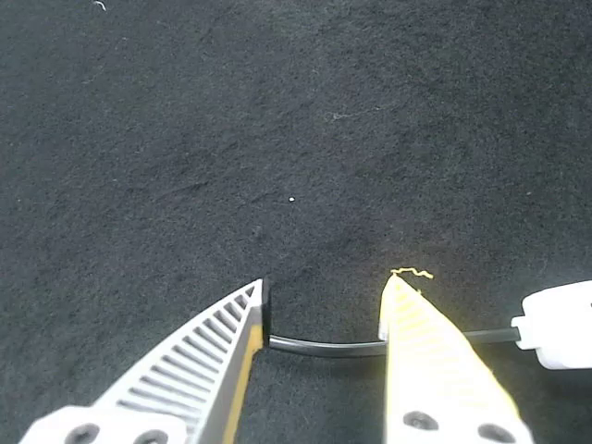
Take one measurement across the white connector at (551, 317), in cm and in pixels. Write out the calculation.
True size: about 2.9 cm
Endpoints: (551, 288), (551, 369)
Size in the image = 369 - 288 = 81 px
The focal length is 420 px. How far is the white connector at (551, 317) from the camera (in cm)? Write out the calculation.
Depth = focal length * true size / size in the image = 420 * 2.9 / 81 = 15.0 cm
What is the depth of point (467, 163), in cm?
19.3
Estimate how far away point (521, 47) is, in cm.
21.2
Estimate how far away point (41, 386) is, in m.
0.179
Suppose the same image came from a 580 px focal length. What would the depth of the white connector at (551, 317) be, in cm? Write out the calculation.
Depth = focal length * true size / size in the image = 580 * 2.9 / 81 = 20.8 cm
